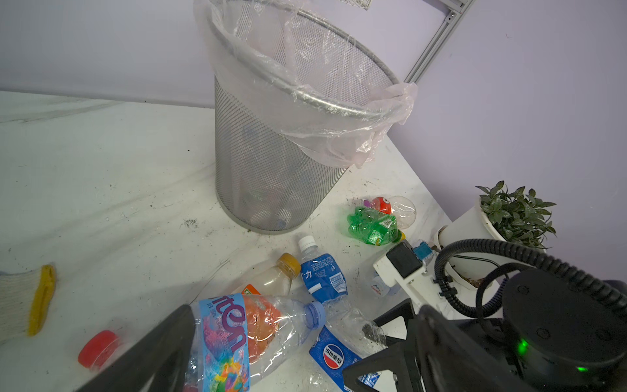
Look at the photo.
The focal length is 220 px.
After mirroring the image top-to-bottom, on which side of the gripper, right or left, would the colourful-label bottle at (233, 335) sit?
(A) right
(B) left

B

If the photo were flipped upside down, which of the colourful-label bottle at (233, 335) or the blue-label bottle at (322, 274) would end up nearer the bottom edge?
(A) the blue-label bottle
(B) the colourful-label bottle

A

